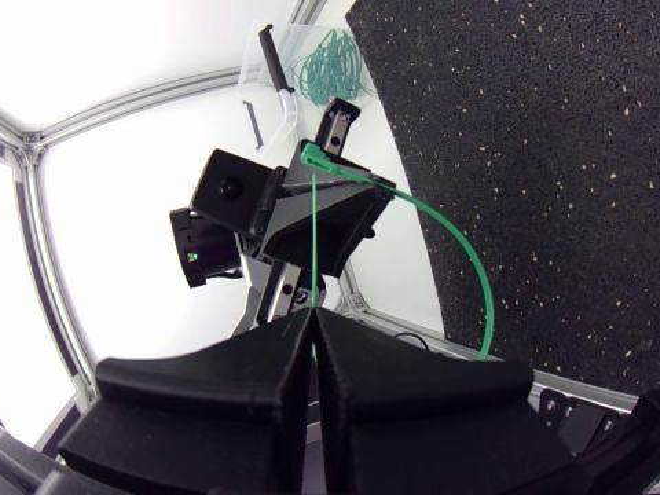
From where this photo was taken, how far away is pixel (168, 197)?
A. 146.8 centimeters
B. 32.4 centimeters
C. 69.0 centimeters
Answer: C. 69.0 centimeters
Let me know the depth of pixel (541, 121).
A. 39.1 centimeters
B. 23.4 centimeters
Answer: B. 23.4 centimeters
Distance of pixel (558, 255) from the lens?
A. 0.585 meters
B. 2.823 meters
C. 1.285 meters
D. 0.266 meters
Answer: D. 0.266 meters
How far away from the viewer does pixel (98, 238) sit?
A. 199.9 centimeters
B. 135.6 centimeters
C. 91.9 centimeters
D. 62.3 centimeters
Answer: D. 62.3 centimeters
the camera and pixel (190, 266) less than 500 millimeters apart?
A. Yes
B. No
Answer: A. Yes
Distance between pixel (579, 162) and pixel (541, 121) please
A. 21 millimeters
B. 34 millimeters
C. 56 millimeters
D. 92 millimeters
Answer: C. 56 millimeters
